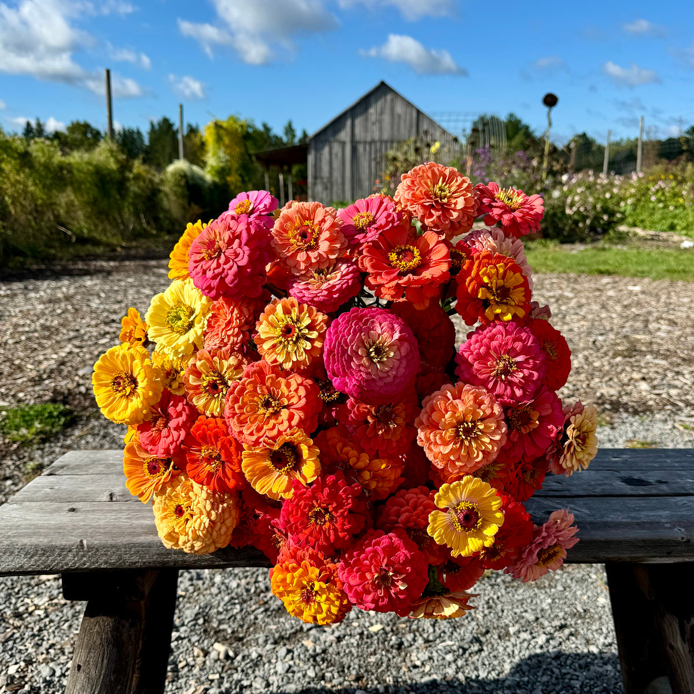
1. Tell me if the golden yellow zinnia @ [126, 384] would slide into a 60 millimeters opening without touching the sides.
no
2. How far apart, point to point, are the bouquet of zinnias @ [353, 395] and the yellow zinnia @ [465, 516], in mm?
140 millimeters
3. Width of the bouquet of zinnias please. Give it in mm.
445 millimeters
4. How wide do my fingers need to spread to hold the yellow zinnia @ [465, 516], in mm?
67 millimeters
